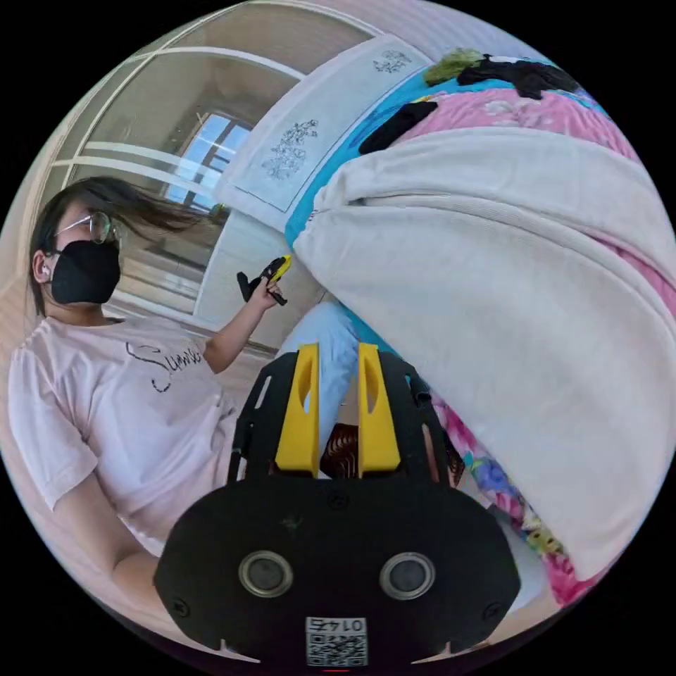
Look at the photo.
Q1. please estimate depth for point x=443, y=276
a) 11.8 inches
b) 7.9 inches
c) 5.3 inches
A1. b)

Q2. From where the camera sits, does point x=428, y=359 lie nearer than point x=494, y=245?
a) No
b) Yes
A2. a)

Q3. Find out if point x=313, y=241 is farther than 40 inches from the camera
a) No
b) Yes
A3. a)

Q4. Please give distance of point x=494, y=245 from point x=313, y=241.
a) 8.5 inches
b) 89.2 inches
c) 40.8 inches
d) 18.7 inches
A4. d)

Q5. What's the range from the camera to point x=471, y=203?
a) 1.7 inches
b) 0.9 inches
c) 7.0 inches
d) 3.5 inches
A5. c)

